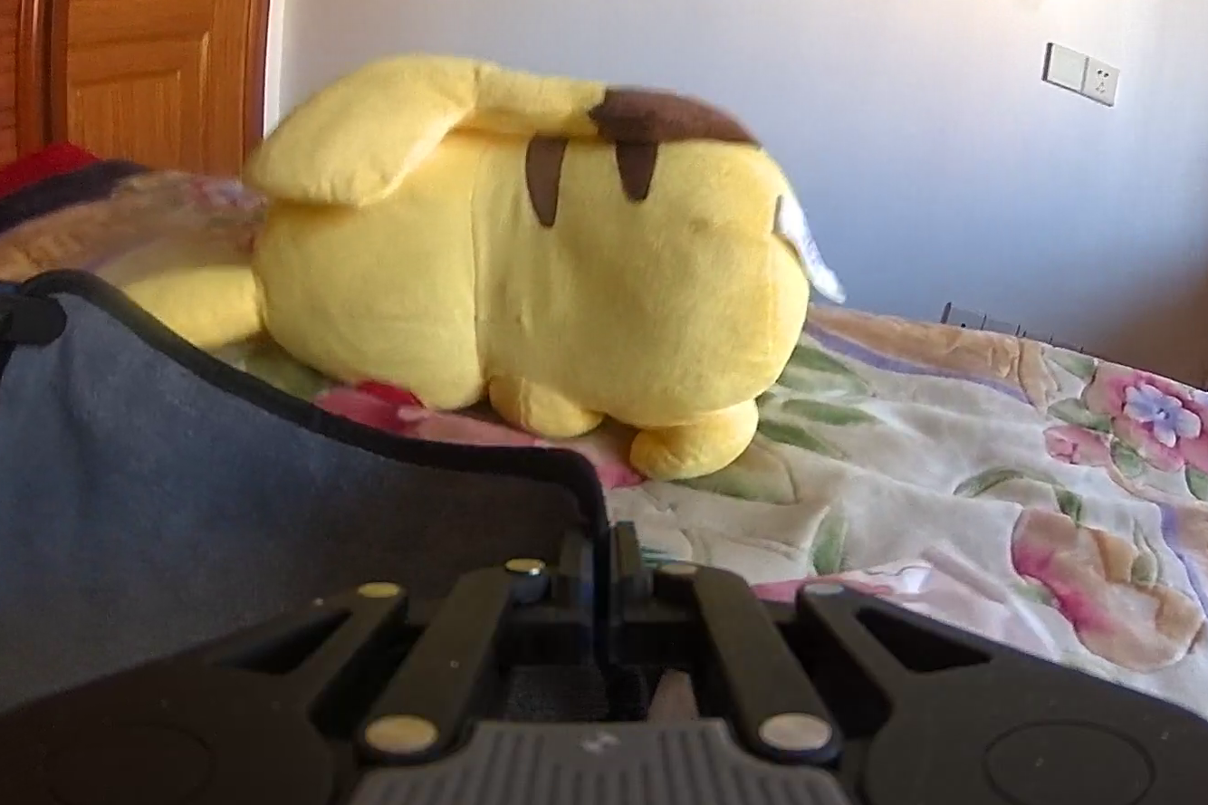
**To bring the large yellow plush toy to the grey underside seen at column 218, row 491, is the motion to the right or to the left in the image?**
left

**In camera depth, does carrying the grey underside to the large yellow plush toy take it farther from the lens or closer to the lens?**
farther

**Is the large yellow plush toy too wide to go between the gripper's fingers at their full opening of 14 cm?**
yes

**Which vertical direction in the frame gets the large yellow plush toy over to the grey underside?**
down

